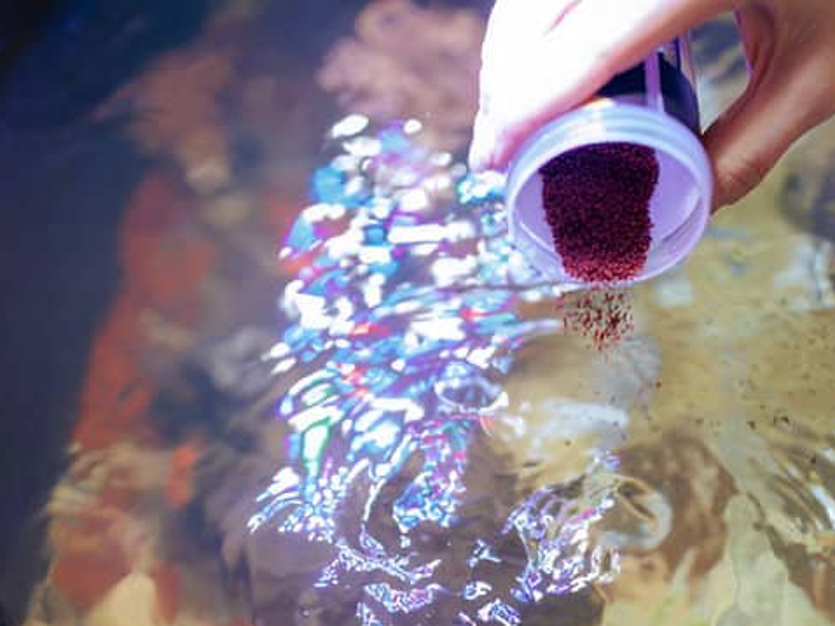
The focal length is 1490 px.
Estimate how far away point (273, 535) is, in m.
0.50
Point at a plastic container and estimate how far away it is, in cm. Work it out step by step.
Pixel: (636, 123)
Endpoints: (524, 254), (696, 93)
Size in the image = √((696 - 524)² + (254 - 93)²) = 236 px
True size ≈ 6.2 cm
Depth = focal length × true size / size in the image = 1490 × 6.2 / 236 = 39.1 cm
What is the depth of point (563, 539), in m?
0.49
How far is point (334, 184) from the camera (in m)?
0.56
